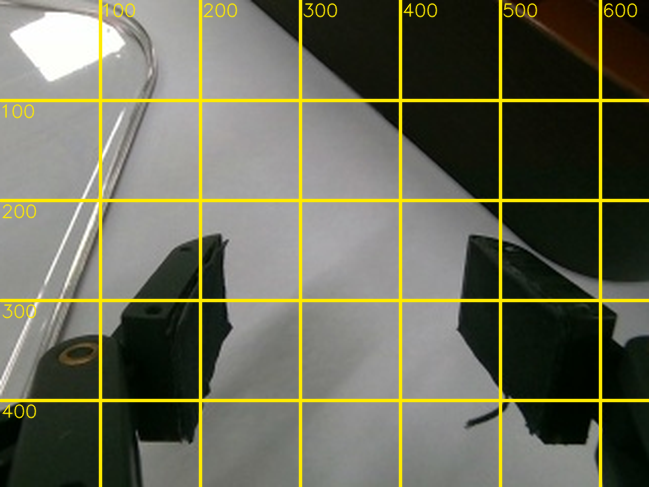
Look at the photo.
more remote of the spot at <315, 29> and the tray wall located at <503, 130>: the spot at <315, 29>
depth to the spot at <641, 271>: 138 mm
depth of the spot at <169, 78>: 175 mm
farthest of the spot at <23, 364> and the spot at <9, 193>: the spot at <9, 193>
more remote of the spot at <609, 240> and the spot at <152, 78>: the spot at <152, 78>
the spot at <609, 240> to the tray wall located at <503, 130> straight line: 44 mm
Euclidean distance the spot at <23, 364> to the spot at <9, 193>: 61 mm
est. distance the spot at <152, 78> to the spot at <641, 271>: 185 mm
